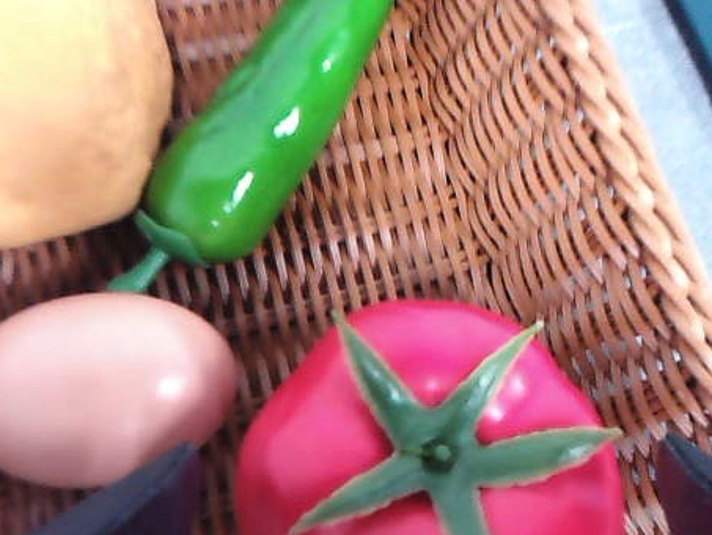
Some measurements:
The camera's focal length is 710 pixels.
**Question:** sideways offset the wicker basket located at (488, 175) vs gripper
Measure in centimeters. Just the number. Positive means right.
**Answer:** 1.5

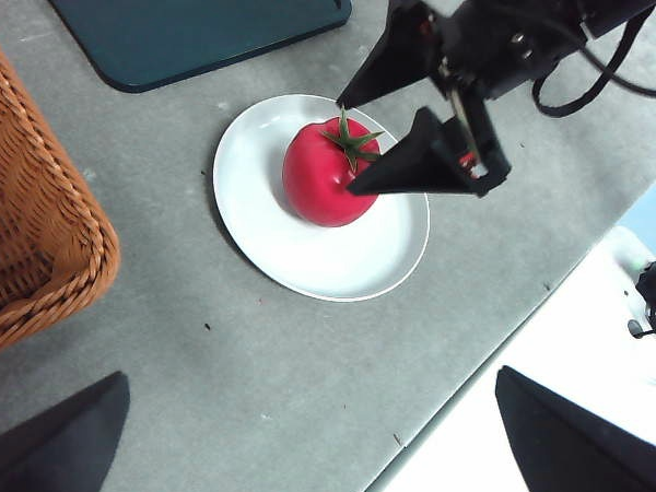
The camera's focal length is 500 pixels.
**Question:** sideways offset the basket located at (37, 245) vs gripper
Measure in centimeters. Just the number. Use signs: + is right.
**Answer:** -17.5

